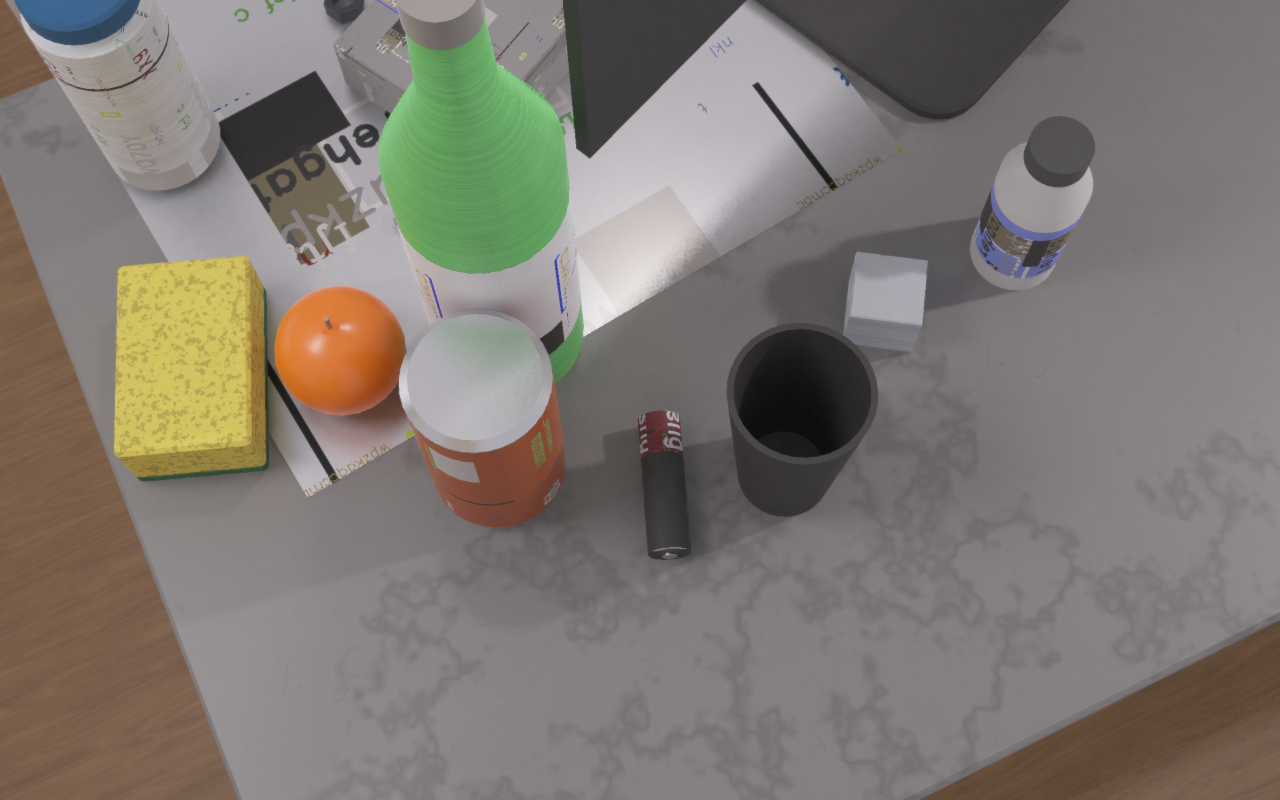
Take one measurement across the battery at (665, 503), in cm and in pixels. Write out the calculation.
Actual span ≈ 7.3 cm
Edges: (658, 411), (670, 559)
Span in the image = √((670 − 658)² + (559 − 411)²) = 148 px
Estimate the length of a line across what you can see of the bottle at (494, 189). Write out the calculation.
Actual span ≈ 7.2 cm
Edges: (389, 200), (568, 182)
Span in the image = √((568 − 389)² + (200 − 182)²) = 180 px
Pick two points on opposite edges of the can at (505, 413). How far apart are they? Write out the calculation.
Actual span ≈ 6.1 cm
Edges: (415, 436), (556, 401)
Span in the image = √((556 − 415)² + (436 − 401)²) = 145 px
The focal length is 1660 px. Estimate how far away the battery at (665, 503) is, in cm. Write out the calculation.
Distance from the camera = focal length × actual span / span in the image = 1660 × 7.3 / 148 = 81.9 cm
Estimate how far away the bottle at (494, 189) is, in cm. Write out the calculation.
Distance from the camera = focal length × actual span / span in the image = 1660 × 7.2 / 180 = 66.4 cm
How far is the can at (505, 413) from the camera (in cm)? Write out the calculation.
Distance from the camera = focal length × actual span / span in the image = 1660 × 6.1 / 145 = 69.8 cm
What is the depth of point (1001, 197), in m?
0.789
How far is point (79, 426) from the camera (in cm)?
171.8
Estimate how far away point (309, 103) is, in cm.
89.5
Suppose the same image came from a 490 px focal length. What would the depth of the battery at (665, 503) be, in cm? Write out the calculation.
Distance from the camera = focal length × actual span / span in the image = 490 × 7.3 / 148 = 24.2 cm
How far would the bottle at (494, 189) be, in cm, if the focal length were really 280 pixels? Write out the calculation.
Distance from the camera = focal length × actual span / span in the image = 280 × 7.2 / 180 = 11.2 cm
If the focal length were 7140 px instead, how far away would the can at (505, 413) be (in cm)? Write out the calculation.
Distance from the camera = focal length × actual span / span in the image = 7140 × 6.1 / 145 = 300.4 cm
